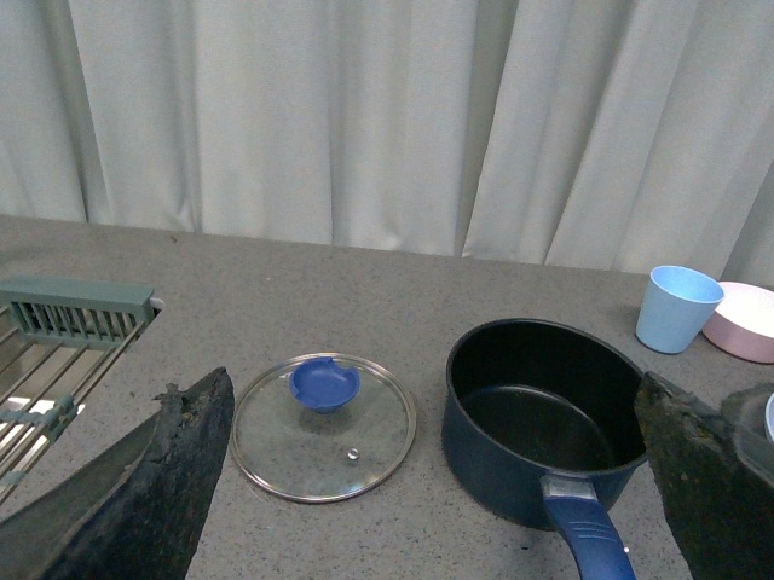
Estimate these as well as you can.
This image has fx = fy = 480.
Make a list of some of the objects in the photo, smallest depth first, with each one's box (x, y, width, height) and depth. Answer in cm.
- glass pot lid: [230, 353, 186, 150], 41.3 cm
- black cooking pot: [443, 319, 203, 261], 44.7 cm
- light blue cup: [636, 266, 88, 88], 52.2 cm
- pink bowl: [703, 282, 71, 82], 54.9 cm
- green dish rack: [0, 276, 157, 227], 61.4 cm

